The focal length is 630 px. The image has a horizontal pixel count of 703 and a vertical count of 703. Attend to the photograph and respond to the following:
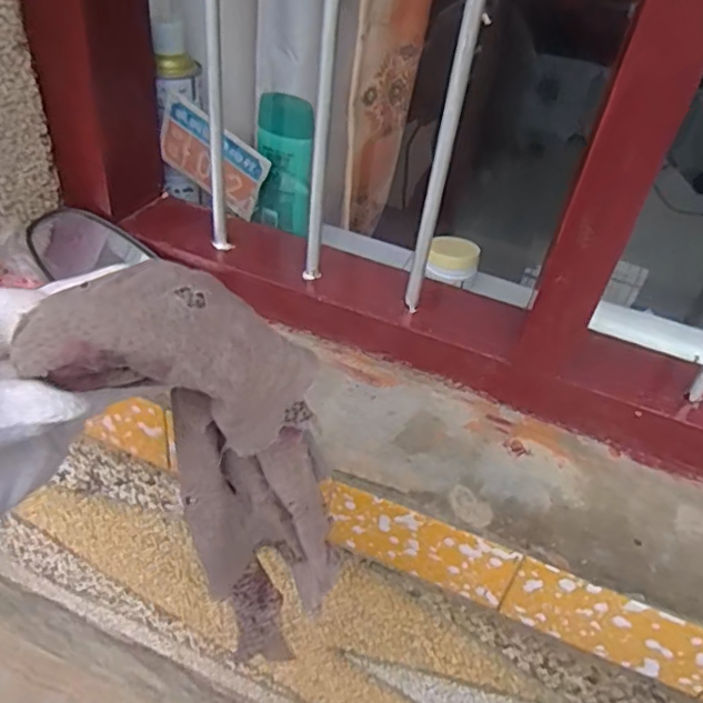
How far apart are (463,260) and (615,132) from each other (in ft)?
0.861

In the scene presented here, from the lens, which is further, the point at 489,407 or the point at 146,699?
the point at 146,699

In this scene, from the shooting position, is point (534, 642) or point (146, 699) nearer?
point (534, 642)

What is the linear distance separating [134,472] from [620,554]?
20.05 inches

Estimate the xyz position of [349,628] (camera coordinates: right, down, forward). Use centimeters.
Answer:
(-0.2, 32.1, 72.8)

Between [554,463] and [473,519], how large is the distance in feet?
0.304

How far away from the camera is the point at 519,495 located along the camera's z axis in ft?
1.589

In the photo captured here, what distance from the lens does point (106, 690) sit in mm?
1285

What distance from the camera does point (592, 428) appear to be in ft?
1.745

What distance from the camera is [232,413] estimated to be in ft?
0.873

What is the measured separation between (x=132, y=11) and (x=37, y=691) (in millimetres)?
1334

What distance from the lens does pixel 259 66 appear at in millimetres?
684

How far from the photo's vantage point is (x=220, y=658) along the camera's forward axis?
0.945 metres

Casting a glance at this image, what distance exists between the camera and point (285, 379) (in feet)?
0.914

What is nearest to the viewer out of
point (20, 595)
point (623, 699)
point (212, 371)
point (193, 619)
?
point (212, 371)

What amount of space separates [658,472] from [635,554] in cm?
8.5

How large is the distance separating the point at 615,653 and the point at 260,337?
388 millimetres

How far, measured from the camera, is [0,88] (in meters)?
0.518

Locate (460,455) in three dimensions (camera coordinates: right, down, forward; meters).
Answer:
(0.088, 0.084, 0.505)

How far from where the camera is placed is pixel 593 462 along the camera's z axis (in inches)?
20.30

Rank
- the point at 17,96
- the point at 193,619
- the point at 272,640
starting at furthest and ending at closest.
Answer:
the point at 193,619
the point at 17,96
the point at 272,640

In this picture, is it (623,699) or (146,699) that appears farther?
(146,699)

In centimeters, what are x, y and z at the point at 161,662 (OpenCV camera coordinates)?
(-32.5, 53.2, 107.9)
